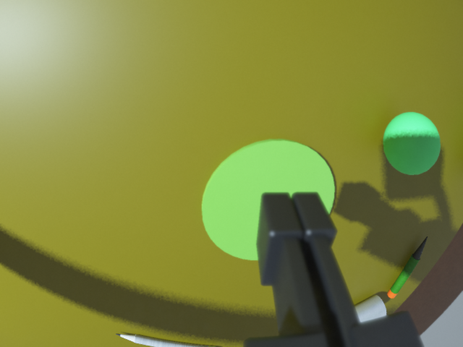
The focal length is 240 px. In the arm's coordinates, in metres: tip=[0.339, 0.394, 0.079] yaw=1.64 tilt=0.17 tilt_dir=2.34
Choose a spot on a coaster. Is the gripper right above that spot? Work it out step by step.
Coaster: pixel (253, 178)
Where the gripper would land: (249, 159)
Offset right in the image ≈ 0.003 m
Offset up in the image ≈ -0.012 m
Image right, in the arm's axes = (cos(yaw), sin(yaw)) = (cos(1.64), sin(1.64)) = (-0.069, 0.998)
Image up, in the arm's axes = (-sin(yaw), cos(yaw)) = (-0.998, -0.069)
Move = offset right × image right + offset up × image up = 0.003 × (-0.069, 0.998) + (-0.012) × (-0.998, -0.069) = (0.012, 0.004) m
New position = tip + move = (0.339, 0.394) + (0.012, 0.004) = (0.351, 0.398) m
Length of the move = √(0.012² + 0.004²) = 0.013 m
Lined up (within 0.02 m)? 0.013 < 0.02, so yes
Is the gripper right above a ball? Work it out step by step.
Ball: pixel (411, 143)
Where the gripper would land: (249, 159)
Offset right in the image ≈ 0.095 m
Offset up in the image ≈ 0.019 m
Image right, in the arm's axes = (cos(yaw), sin(yaw)) = (cos(1.64), sin(1.64)) = (-0.069, 0.998)
Image up, in the arm's axes = (-sin(yaw), cos(yaw)) = (-0.998, -0.069)
Move = offset right × image right + offset up × image up = 0.095 × (-0.069, 0.998) + 0.019 × (-0.998, -0.069) = (-0.026, 0.093) m
New position = tip + move = (0.339, 0.394) + (-0.026, 0.093) = (0.313, 0.487) m
Length of the move = √((-0.026)² + 0.093²) = 0.097 m
Lined up (within 0.02 m)? 0.097 ≥ 0.02, so no
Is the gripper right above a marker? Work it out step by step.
Marker: pixel (406, 271)
Where the gripper would land: (249, 159)
Offset right in the image ≈ 0.204 m
Offset up in the image ≈ -0.146 m
Image right, in the arm's axes = (cos(yaw), sin(yaw)) = (cos(1.64), sin(1.64)) = (-0.069, 0.998)
Image up, in the arm's axes = (-sin(yaw), cos(yaw)) = (-0.998, -0.069)
Move = offset right × image right + offset up × image up = 0.204 × (-0.069, 0.998) + (-0.146) × (-0.998, -0.069) = (0.132, 0.214) m
New position = tip + move = (0.339, 0.394) + (0.132, 0.214) = (0.471, 0.608) m
Length of the move = √(0.132² + 0.214²) = 0.251 m
Lined up (within 0.02 m)? 0.251 ≥ 0.02, so no
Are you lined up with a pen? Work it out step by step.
Pen: pixel (156, 341)
Where the gripper would land: (249, 159)
Offset right in the image ≈ -0.089 m
Offset up in the image ≈ -0.198 m
Image right, in the arm's axes = (cos(yaw), sin(yaw)) = (cos(1.64), sin(1.64)) = (-0.069, 0.998)
Image up, in the arm's axes = (-sin(yaw), cos(yaw)) = (-0.998, -0.069)
Move = offset right × image right + offset up × image up = -0.089 × (-0.069, 0.998) + (-0.198) × (-0.998, -0.069) = (0.204, -0.075) m
New position = tip + move = (0.339, 0.394) + (0.204, -0.075) = (0.543, 0.319) m
Length of the move = √(0.204² + (-0.075)²) = 0.217 m
Lined up (within 0.02 m)? 0.217 ≥ 0.02, so no
